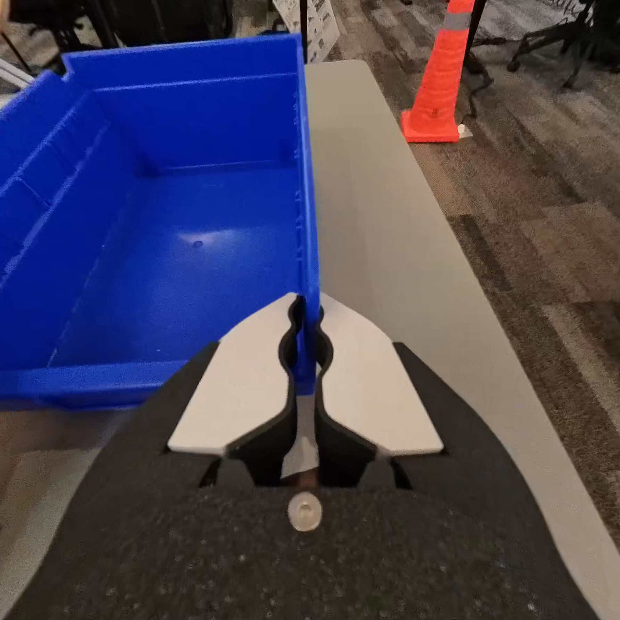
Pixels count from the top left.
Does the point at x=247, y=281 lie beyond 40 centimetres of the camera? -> No
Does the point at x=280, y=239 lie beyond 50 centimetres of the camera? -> No
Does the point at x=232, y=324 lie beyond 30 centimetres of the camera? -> No
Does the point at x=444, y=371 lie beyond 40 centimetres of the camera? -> No
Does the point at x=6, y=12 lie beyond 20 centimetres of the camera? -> Yes
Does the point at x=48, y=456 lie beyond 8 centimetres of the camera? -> Yes
